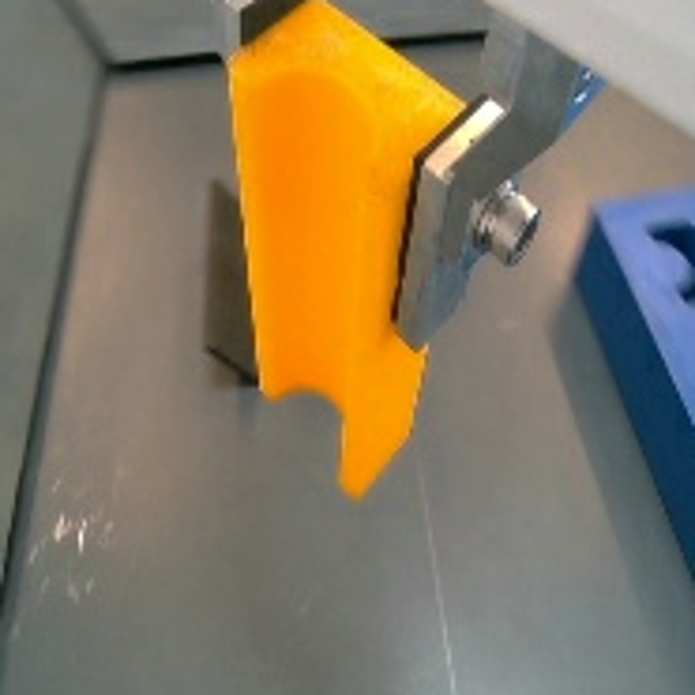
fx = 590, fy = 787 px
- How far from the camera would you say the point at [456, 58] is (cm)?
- approx. 56.6 cm
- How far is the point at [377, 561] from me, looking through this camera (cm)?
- approx. 34.1 cm
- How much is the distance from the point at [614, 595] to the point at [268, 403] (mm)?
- approx. 220 mm
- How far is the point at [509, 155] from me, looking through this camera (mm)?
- approx. 106 mm
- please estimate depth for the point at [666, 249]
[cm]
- approx. 38.5 cm
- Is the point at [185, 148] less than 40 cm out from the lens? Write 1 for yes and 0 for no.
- 0
